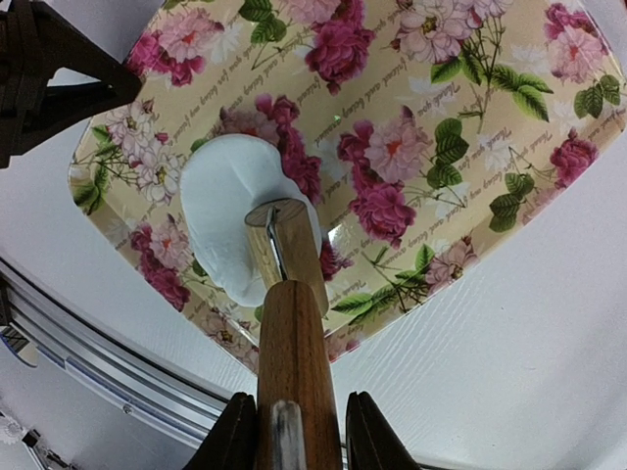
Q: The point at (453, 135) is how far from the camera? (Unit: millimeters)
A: 155 mm.
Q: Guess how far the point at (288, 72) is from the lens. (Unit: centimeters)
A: 15.6 cm.
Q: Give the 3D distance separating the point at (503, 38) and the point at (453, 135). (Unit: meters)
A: 0.060 m.
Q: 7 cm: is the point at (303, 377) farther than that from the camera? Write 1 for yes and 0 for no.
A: 1
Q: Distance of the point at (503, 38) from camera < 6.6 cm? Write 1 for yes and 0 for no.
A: 0
